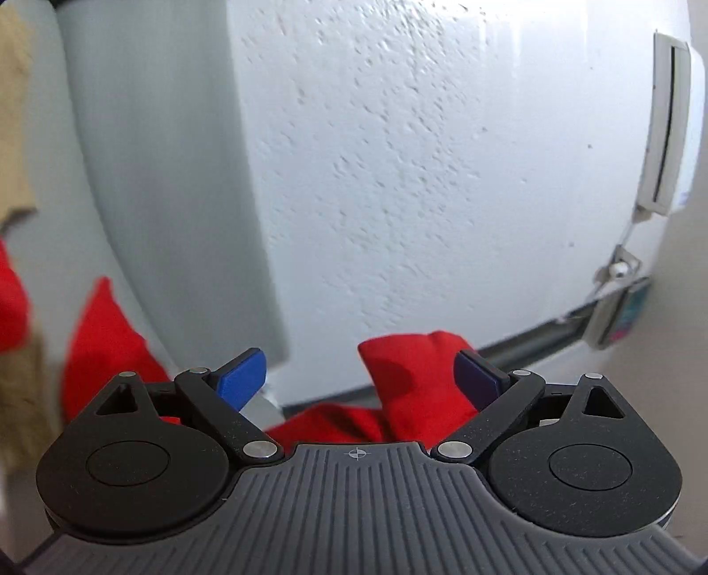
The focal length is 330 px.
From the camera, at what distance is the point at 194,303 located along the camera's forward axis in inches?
23.68

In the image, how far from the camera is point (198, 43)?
13.80 inches

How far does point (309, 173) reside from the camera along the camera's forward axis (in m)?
0.632

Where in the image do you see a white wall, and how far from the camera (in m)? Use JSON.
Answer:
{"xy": [398, 177], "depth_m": 0.709}

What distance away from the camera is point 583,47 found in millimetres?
613

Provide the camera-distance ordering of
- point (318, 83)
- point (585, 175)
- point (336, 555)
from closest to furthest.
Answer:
1. point (336, 555)
2. point (318, 83)
3. point (585, 175)

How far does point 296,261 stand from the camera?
74.2 centimetres

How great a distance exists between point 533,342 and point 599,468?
1.587 m

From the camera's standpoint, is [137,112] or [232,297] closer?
[137,112]

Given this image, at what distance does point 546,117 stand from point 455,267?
524 millimetres

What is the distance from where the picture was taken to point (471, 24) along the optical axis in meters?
0.527

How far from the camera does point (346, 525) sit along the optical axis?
45mm

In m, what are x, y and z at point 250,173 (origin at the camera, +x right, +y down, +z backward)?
(-0.210, -0.216, -0.580)

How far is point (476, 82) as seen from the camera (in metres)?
0.620

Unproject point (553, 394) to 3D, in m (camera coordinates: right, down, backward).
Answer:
(0.057, 0.032, -0.083)

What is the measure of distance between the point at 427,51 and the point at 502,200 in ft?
1.521

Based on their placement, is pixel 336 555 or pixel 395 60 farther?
pixel 395 60

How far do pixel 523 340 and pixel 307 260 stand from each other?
1097 millimetres
